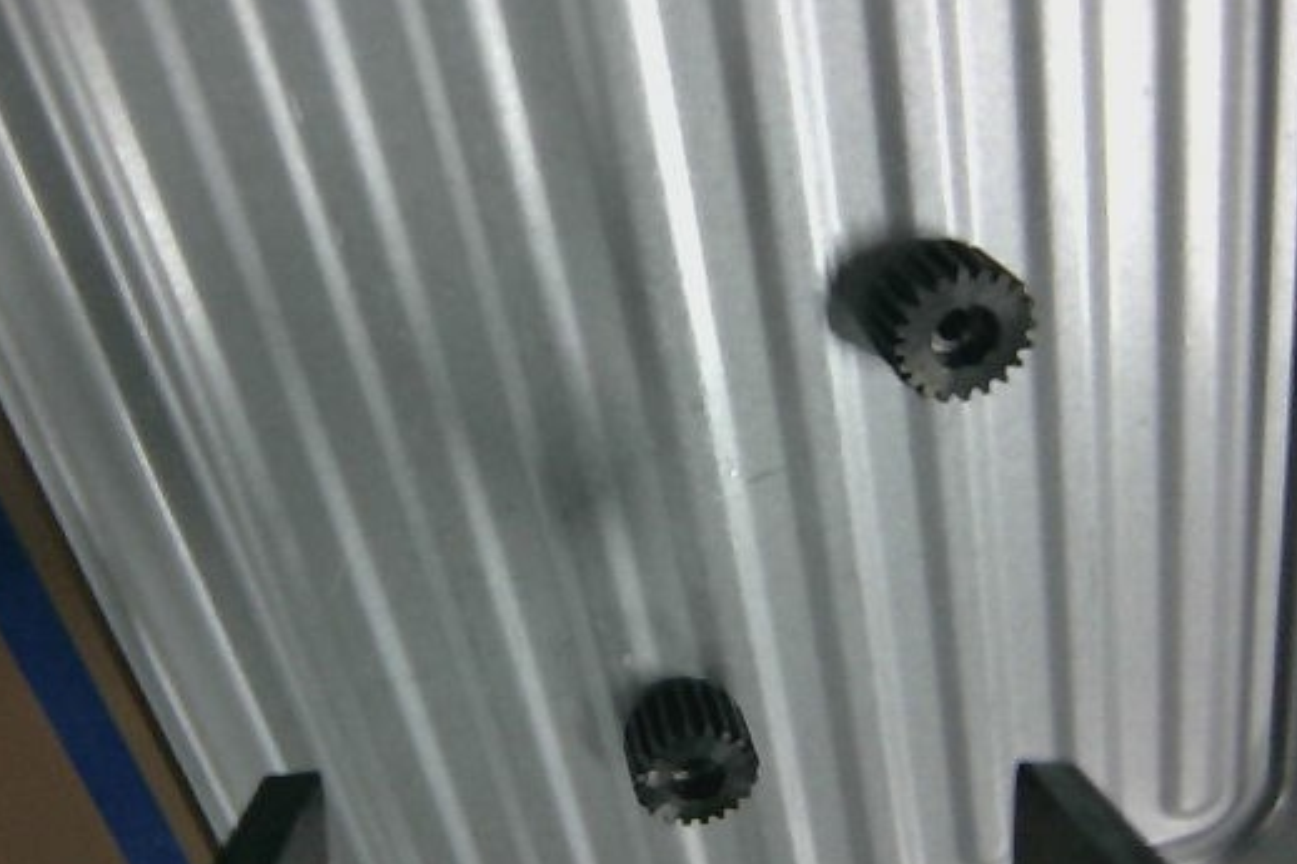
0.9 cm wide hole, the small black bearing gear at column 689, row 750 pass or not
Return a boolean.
false
